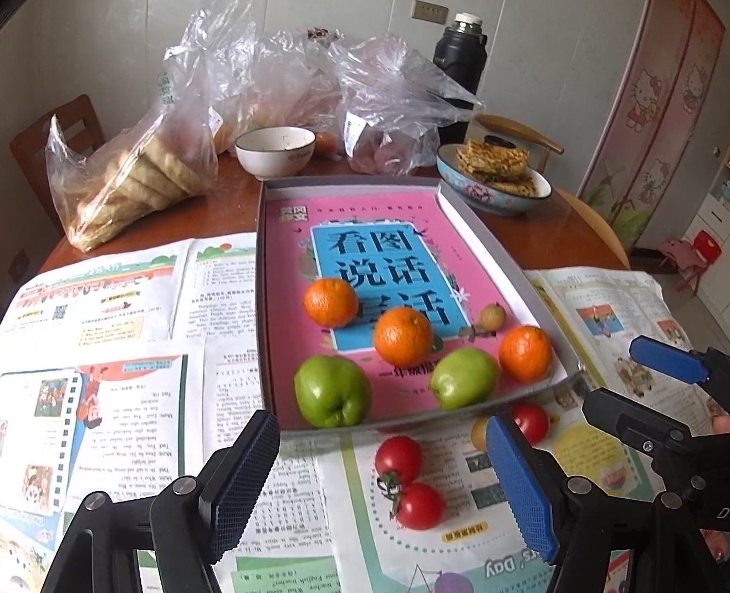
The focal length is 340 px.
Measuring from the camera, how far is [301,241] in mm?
338

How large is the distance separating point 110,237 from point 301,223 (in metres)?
0.250

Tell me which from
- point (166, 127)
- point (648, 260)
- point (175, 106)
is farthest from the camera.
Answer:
point (648, 260)

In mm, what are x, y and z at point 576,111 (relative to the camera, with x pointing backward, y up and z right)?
(-1160, 865, 923)

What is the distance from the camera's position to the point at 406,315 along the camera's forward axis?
228 mm

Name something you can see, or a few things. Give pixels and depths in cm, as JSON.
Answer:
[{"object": "tray", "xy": [505, 261], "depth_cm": 31.1}]

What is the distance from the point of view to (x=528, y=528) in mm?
65

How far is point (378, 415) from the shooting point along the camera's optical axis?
0.692 ft

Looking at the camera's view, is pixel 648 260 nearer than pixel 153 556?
No

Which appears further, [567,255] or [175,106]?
[567,255]

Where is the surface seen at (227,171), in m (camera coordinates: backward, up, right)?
(-0.475, 0.196, -0.213)

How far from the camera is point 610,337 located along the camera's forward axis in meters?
0.303

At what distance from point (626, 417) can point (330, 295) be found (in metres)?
0.198

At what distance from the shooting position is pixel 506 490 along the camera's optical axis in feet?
0.277

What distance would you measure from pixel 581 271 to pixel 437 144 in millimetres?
282

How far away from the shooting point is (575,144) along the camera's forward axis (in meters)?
1.288

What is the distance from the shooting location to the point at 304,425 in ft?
0.651

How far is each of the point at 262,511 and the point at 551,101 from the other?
160.6cm
